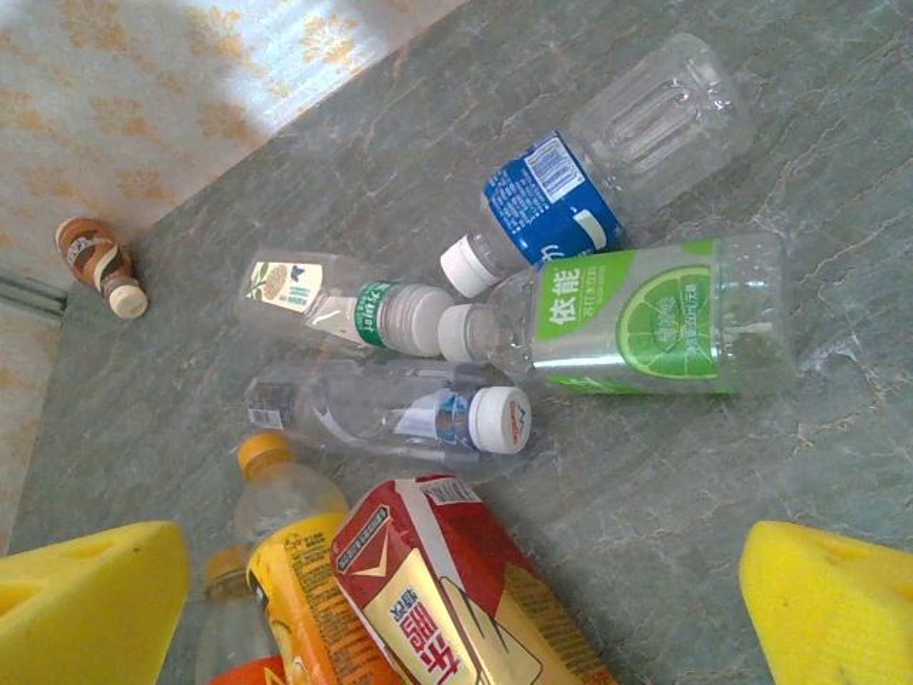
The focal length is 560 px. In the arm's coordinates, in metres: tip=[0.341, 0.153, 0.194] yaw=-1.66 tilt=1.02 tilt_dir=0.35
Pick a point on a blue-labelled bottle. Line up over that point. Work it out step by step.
Blue-labelled bottle: pixel (671, 122)
Where the gripper would land: (708, 571)
Error right in the picture ≈ 0.028 m, ignoring height (the point only appears left of the landing spot because of the viewpoint)
Error up in the picture ≈ 0.182 m
Picture right, in the arm's axes = (cos(yaw), sin(yaw)) = (cos(-1.66), sin(-1.66)) = (-0.089, -0.996)
Picture up, in the arm's axes = (-sin(yaw), cos(yaw)) = (0.996, -0.089)
Move = error right × picture right + error up × picture up = 0.028 × (-0.089, -0.996) + 0.182 × (0.996, -0.089) = (0.179, -0.044) m
New position = tip + move = (0.341, 0.153) + (0.179, -0.044) = (0.520, 0.109) m
Distance to move = √(0.179² + (-0.044)²) = 0.184 m
Lined up before moving (within 0.02 m)? 0.184 ≥ 0.02, so no
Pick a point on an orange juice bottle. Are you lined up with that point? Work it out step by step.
Orange juice bottle: pixel (290, 513)
Where the gripper would land: (708, 571)
Error right in the picture ≈ -0.192 m
Error up in the picture ≈ 0.031 m
Picture right, in the arm's axes = (cos(yaw), sin(yaw)) = (cos(-1.66), sin(-1.66)) = (-0.089, -0.996)
Picture up, in the arm's axes = (-sin(yaw), cos(yaw)) = (0.996, -0.089)
Move = error right × picture right + error up × picture up = -0.192 × (-0.089, -0.996) + 0.031 × (0.996, -0.089) = (0.048, 0.188) m
New position = tip + move = (0.341, 0.153) + (0.048, 0.188) = (0.389, 0.341) m
Distance to move = √(0.048² + 0.188²) = 0.194 m
Lined up (within 0.02 m)? 0.194 ≥ 0.02, so no
